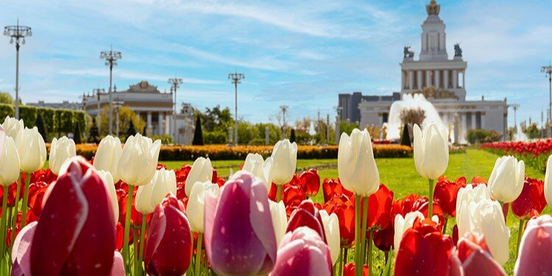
Distance of the white tulip at x=358, y=163 relative to the green stem at x=25, y=202? About 0.49 meters
What is the longest measurement of the white tulip at x=358, y=163? About 0.07 meters
Planning a pinch grasp on the white tulip at x=358, y=163: how wide is it? About 0.04 meters
How much does the red tulip at x=529, y=199 measure along its longest side? About 0.06 meters
